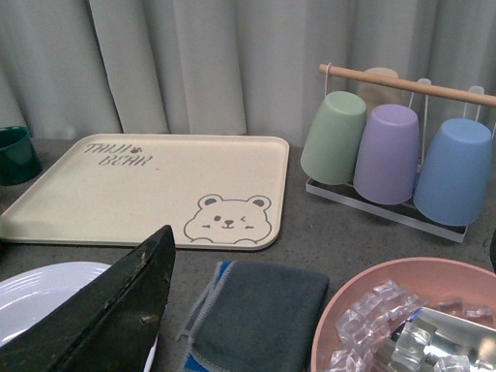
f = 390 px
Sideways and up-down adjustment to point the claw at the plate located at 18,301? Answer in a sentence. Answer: In the plane perpendicular to the gripper's axis, the tool must move to align with the plate located at 18,301 by 28.9 cm left and 26.0 cm down.
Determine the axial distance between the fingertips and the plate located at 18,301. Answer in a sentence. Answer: The axial distance from the jaws to the plate located at 18,301 is 18.2 cm.
